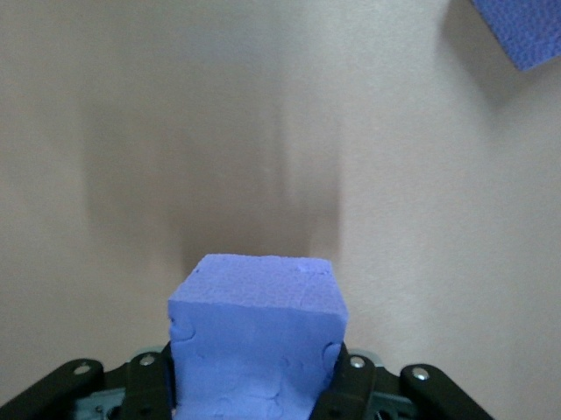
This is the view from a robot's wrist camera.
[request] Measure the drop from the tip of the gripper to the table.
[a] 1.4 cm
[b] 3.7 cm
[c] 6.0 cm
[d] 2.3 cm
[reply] [b]
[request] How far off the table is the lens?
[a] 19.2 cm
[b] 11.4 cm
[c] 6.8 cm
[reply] [a]
